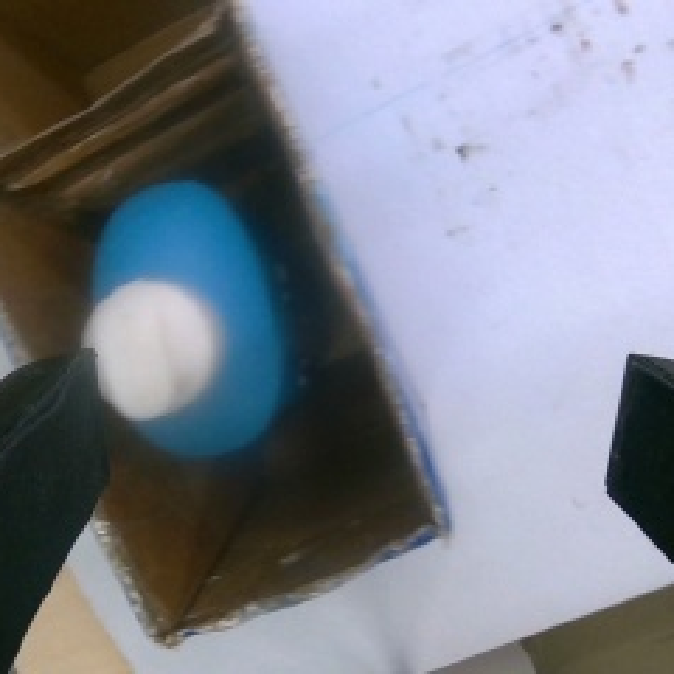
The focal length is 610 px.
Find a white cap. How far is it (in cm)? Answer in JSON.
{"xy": [153, 349], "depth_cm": 13.7}
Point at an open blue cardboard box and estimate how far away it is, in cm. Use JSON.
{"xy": [360, 408], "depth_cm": 32.7}
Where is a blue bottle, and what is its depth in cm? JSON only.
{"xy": [242, 321], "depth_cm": 16.8}
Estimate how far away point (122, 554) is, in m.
0.187
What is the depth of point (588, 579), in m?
0.330
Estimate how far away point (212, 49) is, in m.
0.176
